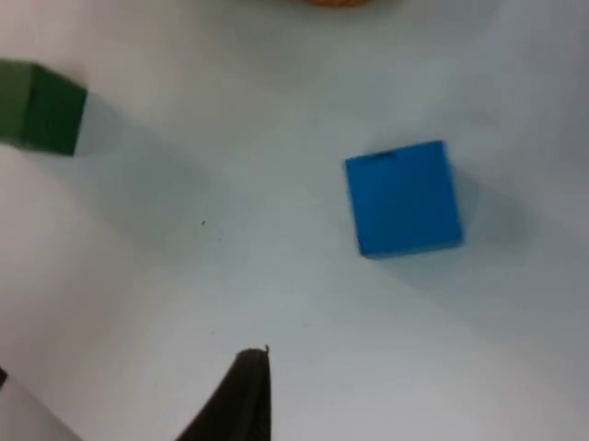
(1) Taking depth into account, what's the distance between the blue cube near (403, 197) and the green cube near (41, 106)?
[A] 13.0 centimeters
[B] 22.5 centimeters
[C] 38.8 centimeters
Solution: B
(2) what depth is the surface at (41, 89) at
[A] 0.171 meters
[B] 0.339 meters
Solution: B
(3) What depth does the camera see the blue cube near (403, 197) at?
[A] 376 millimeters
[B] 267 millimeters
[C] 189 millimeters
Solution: B
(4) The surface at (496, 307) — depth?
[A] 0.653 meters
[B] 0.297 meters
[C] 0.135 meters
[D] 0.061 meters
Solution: B
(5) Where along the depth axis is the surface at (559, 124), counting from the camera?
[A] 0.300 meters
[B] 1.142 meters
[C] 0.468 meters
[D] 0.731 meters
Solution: A
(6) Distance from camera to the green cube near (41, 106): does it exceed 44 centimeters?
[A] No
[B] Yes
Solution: A
